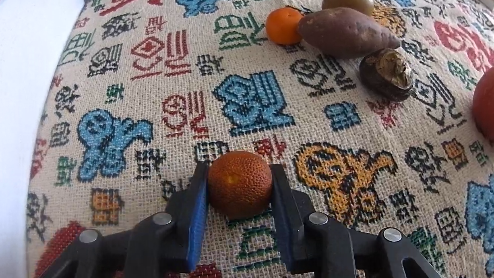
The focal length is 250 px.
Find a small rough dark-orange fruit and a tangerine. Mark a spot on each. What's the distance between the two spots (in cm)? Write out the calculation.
Small rough dark-orange fruit: at (240, 189), depth ≈ 10.1 cm
Tangerine: at (283, 25), depth ≈ 18.2 cm
Offset across the image ≈ 10.4 cm
Depth offset = 18.2 - 10.1 = 8.1 cm
Straight-line distance = √(offset across the image² + depth offset²) = √(10.4² + 8.1²) = 13.2 cm
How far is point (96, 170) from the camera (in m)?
0.135
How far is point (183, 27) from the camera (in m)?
0.225
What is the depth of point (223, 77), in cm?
17.8
